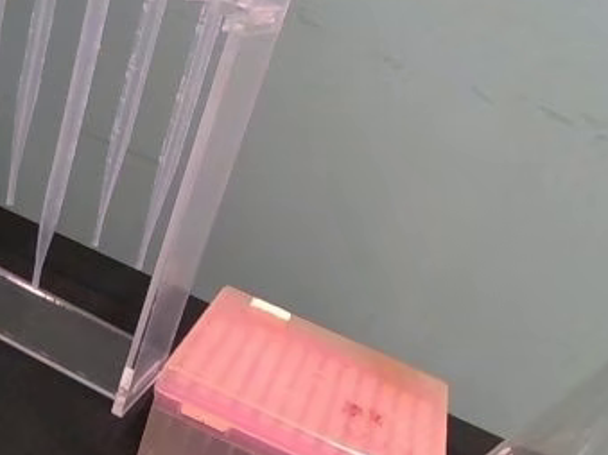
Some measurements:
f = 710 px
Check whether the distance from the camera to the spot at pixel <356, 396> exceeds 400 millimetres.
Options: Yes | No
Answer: No
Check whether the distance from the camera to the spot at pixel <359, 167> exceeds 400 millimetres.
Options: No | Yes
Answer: Yes
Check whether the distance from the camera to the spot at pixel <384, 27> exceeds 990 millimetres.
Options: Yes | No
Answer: No
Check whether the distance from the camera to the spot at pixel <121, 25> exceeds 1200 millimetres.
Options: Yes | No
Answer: No
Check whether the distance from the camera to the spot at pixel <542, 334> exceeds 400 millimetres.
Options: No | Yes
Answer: Yes
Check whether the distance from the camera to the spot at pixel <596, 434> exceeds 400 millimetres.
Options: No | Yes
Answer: No
